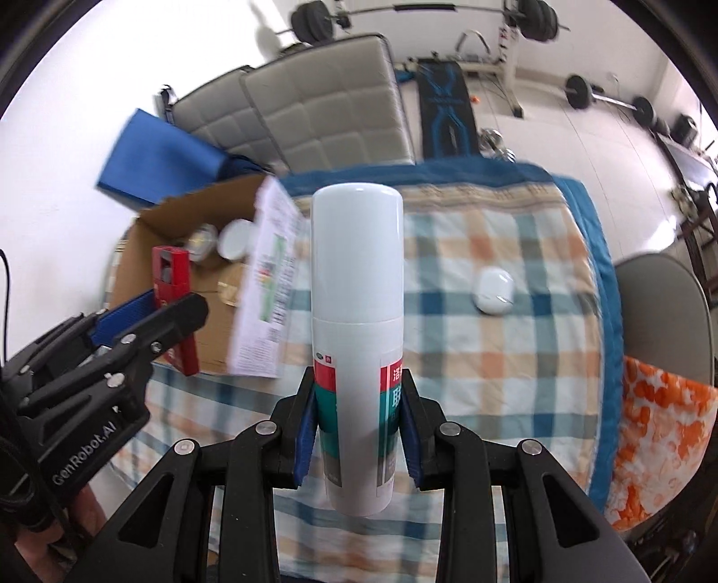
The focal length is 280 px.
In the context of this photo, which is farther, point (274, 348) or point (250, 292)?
point (274, 348)

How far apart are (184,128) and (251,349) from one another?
3.186 feet

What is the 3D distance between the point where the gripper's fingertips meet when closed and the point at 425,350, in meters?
0.19

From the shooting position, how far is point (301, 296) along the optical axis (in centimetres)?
36.3

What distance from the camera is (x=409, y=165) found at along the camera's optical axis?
0.37 metres

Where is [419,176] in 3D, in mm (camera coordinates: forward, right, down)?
(353, 87, -179)

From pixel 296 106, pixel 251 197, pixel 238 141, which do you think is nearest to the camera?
pixel 251 197

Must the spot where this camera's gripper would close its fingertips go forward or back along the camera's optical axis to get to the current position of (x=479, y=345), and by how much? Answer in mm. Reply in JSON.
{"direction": "forward", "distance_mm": 160}

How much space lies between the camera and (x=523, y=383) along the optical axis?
261mm

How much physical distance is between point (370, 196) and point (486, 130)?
145.5cm

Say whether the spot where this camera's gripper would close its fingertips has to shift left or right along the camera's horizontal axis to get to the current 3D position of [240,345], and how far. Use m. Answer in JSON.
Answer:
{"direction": "left", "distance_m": 0.116}

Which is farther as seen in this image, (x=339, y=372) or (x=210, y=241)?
(x=210, y=241)

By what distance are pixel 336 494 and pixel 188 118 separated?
1108 mm

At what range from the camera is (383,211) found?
0.263 ft

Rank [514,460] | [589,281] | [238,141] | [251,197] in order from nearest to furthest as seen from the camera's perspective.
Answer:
[514,460], [589,281], [251,197], [238,141]

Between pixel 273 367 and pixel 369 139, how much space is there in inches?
26.35

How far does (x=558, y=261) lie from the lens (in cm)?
26.9

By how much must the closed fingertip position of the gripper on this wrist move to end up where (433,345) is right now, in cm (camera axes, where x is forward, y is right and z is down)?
(17.5, 8.6, 1.1)

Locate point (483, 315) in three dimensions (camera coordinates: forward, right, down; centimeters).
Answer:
(29.6, 14.6, 1.3)

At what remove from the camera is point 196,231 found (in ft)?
1.25

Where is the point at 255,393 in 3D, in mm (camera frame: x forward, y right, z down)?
(342, -137, 121)

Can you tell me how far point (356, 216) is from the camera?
0.08 meters

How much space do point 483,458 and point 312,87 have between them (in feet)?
2.53

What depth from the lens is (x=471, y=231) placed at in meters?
0.32

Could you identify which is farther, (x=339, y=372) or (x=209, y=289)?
(x=209, y=289)

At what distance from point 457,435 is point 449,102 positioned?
155.8 centimetres

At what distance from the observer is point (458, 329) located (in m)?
0.30
